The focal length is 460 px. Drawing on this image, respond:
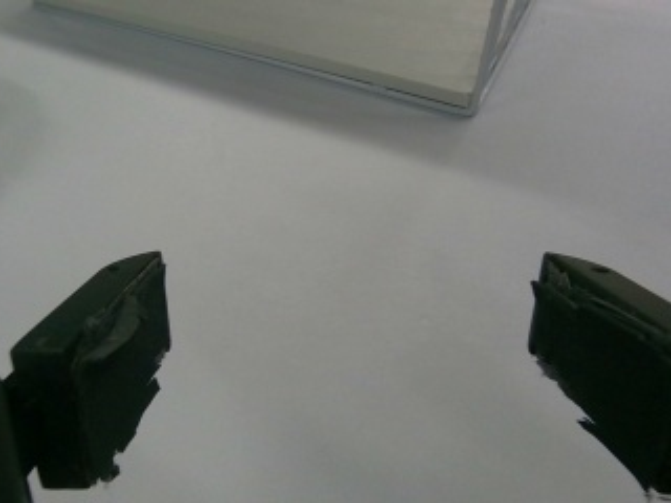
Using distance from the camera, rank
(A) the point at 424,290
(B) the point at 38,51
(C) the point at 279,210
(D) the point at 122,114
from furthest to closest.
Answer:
(B) the point at 38,51, (D) the point at 122,114, (C) the point at 279,210, (A) the point at 424,290

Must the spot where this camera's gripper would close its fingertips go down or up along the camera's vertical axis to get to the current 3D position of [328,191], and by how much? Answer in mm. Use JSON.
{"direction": "up", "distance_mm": 38}

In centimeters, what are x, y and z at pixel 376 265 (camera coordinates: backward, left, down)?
(-21.7, -1.9, 0.6)

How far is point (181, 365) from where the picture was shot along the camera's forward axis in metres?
0.193

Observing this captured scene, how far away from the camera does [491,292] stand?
0.206 metres

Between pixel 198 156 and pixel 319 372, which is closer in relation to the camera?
pixel 319 372

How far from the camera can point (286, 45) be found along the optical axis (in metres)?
0.299

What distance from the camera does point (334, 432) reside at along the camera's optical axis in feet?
0.574

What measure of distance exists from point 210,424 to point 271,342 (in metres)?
0.041

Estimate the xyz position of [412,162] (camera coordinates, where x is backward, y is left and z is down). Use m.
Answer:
(-0.253, -0.042, -0.049)

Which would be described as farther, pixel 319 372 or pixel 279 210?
pixel 279 210

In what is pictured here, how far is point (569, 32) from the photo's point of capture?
0.307 metres

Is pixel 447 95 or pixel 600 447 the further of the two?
pixel 447 95

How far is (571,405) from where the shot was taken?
17.7cm

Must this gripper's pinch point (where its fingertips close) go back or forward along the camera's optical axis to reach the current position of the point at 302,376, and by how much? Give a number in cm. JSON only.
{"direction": "forward", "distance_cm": 7.6}

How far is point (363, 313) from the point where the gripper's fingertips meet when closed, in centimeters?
9.3

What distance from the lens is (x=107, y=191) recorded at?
0.833ft

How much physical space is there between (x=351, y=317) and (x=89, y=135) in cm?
21.0

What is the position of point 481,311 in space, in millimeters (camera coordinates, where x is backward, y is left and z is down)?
(-201, -63, 26)

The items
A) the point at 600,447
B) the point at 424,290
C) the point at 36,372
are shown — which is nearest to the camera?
the point at 36,372

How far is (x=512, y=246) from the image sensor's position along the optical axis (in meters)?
0.219

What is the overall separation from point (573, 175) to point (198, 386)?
211 mm

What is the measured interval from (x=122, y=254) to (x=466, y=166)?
0.187 m

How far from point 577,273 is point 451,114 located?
204 mm

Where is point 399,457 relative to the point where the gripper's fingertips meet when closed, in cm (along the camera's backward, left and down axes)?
(-5.7, -2.1, 7.0)

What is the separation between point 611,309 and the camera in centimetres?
7.8

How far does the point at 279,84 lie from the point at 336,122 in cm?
5.5
